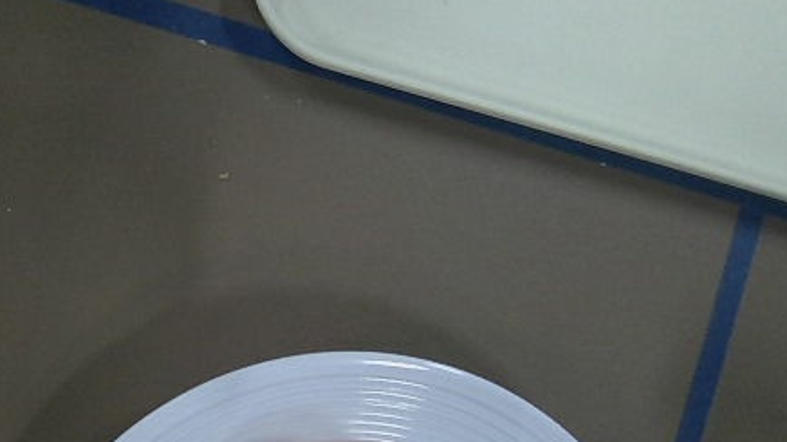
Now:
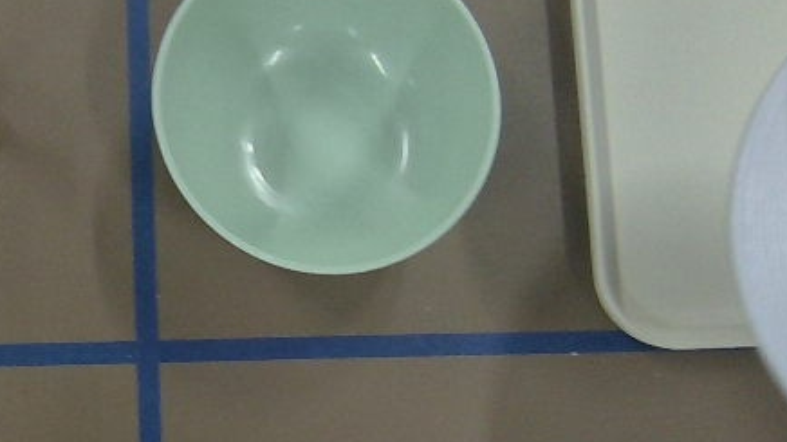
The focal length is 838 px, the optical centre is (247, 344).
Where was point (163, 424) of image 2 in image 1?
out of view
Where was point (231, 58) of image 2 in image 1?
out of view
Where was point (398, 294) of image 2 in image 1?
out of view
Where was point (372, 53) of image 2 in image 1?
out of view
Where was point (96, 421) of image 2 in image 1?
out of view
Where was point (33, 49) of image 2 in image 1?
out of view
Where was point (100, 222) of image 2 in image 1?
out of view
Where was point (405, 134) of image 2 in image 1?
out of view
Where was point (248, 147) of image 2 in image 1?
out of view
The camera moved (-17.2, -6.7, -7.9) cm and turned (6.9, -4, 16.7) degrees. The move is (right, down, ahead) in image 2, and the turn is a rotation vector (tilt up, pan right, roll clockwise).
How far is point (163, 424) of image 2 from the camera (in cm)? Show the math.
Match in image 1: out of view, so can't triangulate
Estimated depth ~ 37.1 cm
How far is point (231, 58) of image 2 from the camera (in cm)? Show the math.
Match in image 1: out of view, so can't triangulate
Estimated depth ~ 35.1 cm
